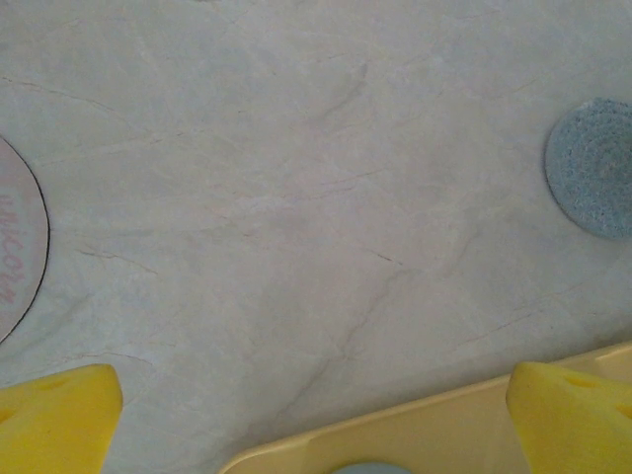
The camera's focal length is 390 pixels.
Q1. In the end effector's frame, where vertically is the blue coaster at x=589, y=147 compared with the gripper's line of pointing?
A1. 10 mm up

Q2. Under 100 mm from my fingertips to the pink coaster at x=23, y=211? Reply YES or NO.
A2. NO

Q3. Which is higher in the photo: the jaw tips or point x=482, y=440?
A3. the jaw tips

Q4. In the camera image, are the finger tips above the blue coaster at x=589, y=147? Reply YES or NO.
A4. NO

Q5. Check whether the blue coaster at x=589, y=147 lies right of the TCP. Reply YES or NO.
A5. YES

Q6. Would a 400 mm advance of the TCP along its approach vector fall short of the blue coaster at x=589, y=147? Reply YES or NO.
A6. NO

